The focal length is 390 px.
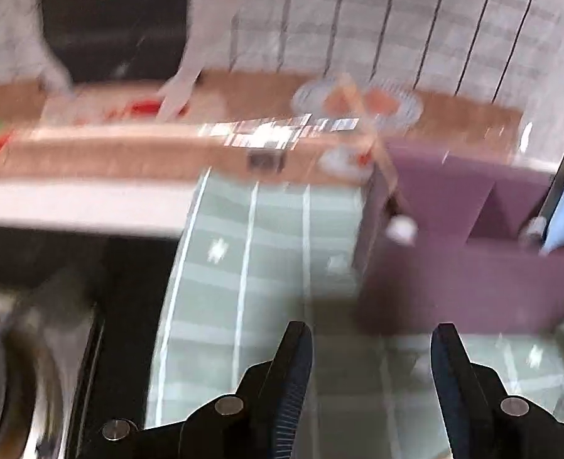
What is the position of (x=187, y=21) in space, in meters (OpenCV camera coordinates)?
(-0.086, -0.168, 0.280)

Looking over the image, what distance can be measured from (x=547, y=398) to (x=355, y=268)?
0.186m

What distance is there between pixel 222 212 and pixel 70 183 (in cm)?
18.7

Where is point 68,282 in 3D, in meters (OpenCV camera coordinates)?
(-0.147, 0.035, 0.232)

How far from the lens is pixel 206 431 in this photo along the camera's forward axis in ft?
0.233

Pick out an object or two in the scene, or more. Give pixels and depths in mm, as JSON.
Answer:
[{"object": "green checked desk", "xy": [242, 295], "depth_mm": 282}, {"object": "purple organizer box", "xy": [468, 283], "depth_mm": 209}]

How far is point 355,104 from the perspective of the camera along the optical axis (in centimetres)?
32.7

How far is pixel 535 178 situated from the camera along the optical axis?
0.242 m

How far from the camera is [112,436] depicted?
0.229 feet

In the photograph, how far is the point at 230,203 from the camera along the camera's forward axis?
13.58 inches

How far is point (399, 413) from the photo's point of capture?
22.0 cm

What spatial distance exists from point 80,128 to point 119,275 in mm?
167

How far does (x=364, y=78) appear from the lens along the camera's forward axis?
309mm

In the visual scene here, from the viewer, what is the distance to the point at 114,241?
31.3 centimetres

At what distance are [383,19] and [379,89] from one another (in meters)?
0.065

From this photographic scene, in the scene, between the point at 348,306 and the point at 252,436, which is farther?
the point at 348,306

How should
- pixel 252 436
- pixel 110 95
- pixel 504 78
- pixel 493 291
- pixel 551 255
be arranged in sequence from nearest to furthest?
pixel 252 436 → pixel 551 255 → pixel 493 291 → pixel 504 78 → pixel 110 95

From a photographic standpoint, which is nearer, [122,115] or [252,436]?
[252,436]
